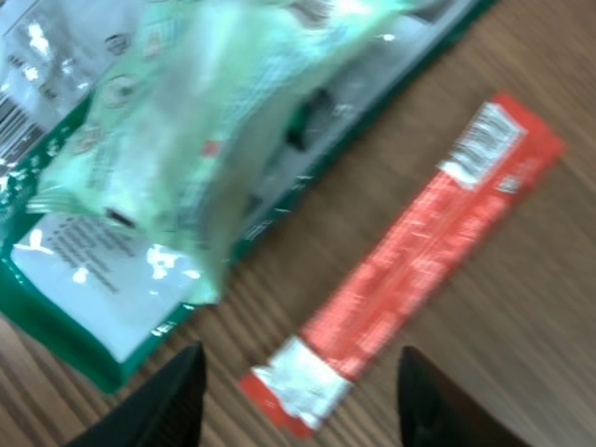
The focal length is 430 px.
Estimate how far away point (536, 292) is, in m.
0.17
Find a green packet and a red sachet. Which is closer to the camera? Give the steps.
Green packet: pixel (146, 143), depth ≈ 12.5 cm
Red sachet: pixel (413, 269), depth ≈ 16.2 cm
Depths: 12.5 < 16.2
Closer to the camera: green packet
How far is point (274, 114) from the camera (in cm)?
13.5
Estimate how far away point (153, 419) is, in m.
0.06
